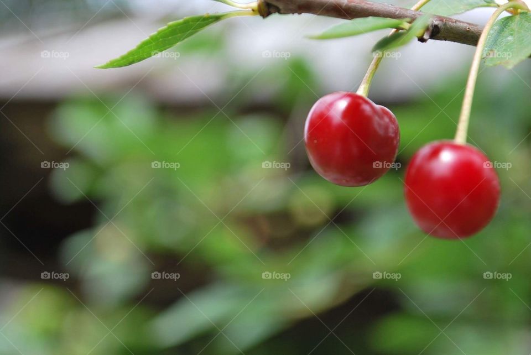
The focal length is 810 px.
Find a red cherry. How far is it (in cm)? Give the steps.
Position in the image: (451, 189)
Opposite edges: (425, 145), (475, 233)
Apparent size = √((475 − 425)² + (233 − 145)²) = 101 px
Actual size ≈ 1.9 cm
Distance = focal length × actual size ÷ apparent size = 810 × 1.9 ÷ 101 = 15.2 cm
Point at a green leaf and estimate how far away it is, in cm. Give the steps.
Position in the image: (166, 38)
Opposite edges: (97, 67), (239, 12)
Apparent size = √((239 − 97)² + (67 − 12)²) = 152 px
Actual size ≈ 3.2 cm
Distance = focal length × actual size ÷ apparent size = 810 × 3.2 ÷ 152 = 17.1 cm
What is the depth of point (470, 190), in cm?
15.1
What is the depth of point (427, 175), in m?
0.15
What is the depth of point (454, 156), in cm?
15.1
